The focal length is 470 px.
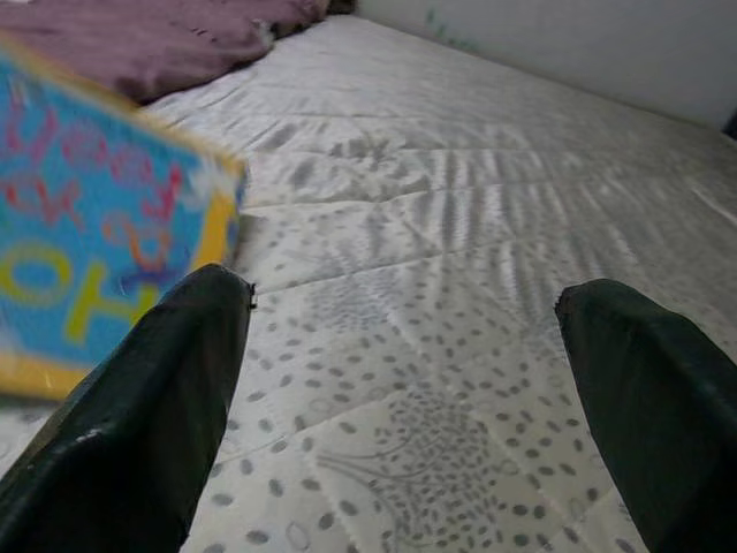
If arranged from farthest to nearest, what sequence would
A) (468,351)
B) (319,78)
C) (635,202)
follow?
(319,78) → (635,202) → (468,351)

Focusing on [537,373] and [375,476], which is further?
[537,373]

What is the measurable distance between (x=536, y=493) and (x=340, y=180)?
32.2 centimetres

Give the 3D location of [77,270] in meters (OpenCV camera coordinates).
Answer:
(-0.149, -0.001, 0.234)

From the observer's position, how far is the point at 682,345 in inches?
2.65

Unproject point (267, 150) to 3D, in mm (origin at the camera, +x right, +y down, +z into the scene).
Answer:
(-105, -123, 469)

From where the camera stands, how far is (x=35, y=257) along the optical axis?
0.23 metres

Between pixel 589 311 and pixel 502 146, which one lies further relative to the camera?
pixel 502 146

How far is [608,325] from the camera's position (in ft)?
0.27

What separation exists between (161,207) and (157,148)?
0.04 meters

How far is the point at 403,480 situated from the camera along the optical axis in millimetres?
223

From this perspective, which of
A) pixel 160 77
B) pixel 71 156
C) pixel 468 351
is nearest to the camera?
pixel 71 156

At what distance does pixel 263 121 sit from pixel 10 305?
365 millimetres

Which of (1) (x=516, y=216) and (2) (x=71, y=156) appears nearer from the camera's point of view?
(2) (x=71, y=156)

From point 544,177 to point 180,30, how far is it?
0.54m

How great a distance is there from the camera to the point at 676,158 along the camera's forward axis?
922mm

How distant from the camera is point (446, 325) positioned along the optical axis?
1.055ft

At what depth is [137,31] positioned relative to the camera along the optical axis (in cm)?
58.5

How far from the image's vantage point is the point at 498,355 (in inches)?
12.30

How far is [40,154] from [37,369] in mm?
112

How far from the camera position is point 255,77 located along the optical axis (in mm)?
636

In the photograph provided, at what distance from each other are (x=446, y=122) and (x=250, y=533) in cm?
62.7

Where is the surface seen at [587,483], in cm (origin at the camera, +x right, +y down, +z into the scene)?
(11.6, 11.3, 24.9)
